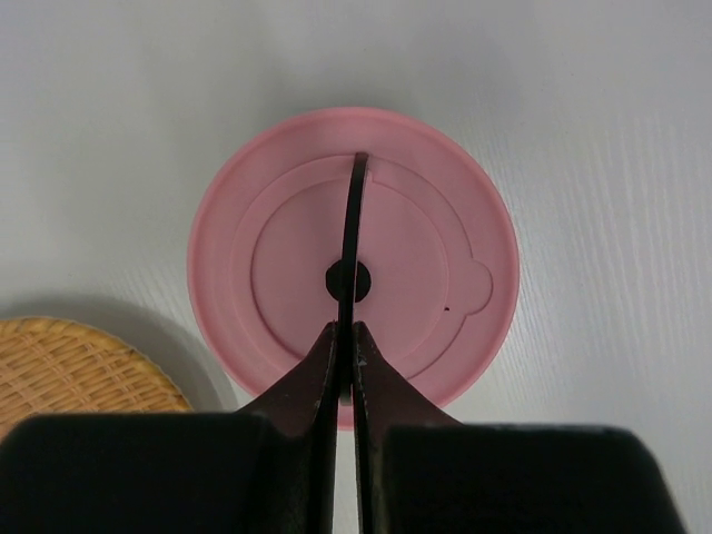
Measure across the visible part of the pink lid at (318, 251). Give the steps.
True size ≈ 12.0 cm
Edges: (189, 244), (517, 263)
Size in pixels = √((517 - 189)² + (263 - 244)²) = 329 px
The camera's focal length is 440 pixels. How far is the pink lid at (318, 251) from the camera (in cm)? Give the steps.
Depth = focal length × true size / size in pixels = 440 × 12.0 / 329 = 16.0 cm
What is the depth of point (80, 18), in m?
0.208
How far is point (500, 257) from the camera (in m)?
0.161
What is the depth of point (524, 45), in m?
0.205
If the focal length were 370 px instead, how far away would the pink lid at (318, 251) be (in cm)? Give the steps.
Depth = focal length × true size / size in pixels = 370 × 12.0 / 329 = 13.5 cm
